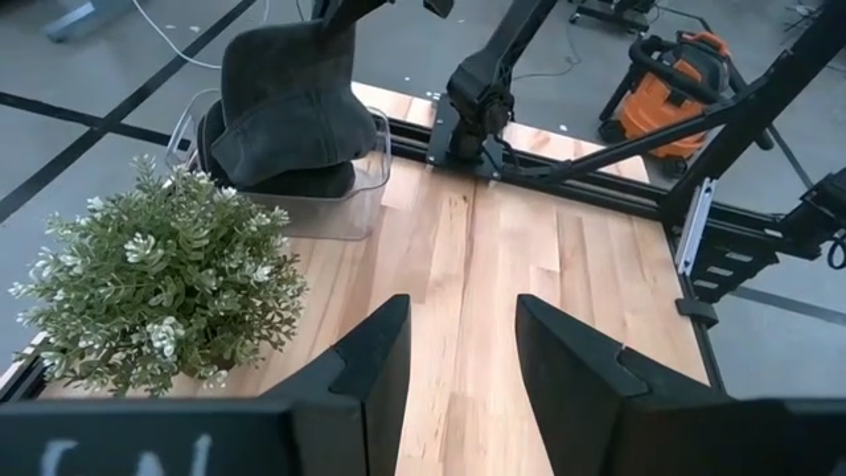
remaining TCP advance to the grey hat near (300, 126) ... 39.7cm
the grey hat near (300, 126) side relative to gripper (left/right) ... Left
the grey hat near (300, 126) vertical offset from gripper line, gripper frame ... Up: 1.4cm
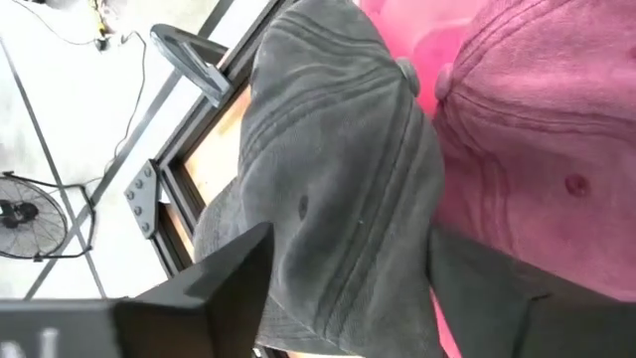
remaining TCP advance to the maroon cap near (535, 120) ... 2.5cm
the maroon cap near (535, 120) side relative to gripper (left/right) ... Right
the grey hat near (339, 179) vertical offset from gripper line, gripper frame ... Up: 2.0cm
